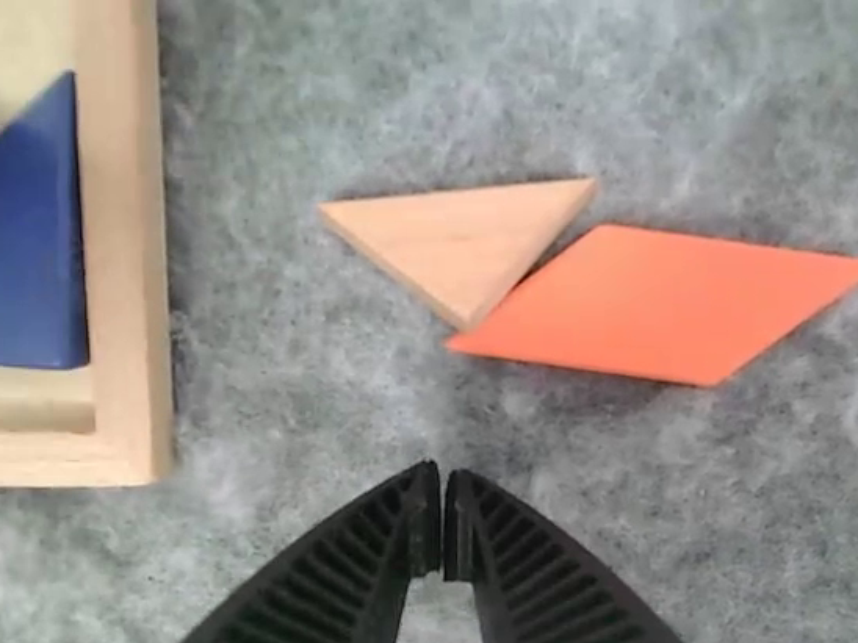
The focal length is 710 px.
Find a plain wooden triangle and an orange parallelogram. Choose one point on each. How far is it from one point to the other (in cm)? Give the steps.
Plain wooden triangle: pixel (456, 241), depth ≈ 12.0 cm
Orange parallelogram: pixel (659, 302), depth ≈ 12.5 cm
Offset in the image plane ≈ 3.7 cm
Depth offset = 12.5 - 12.0 = 0.5 cm
Distance = √(offset in the image plane² + depth offset²) = √(3.7² + 0.5²) = 3.7 cm
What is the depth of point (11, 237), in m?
0.12
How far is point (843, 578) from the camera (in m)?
0.14
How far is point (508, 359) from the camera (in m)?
0.13
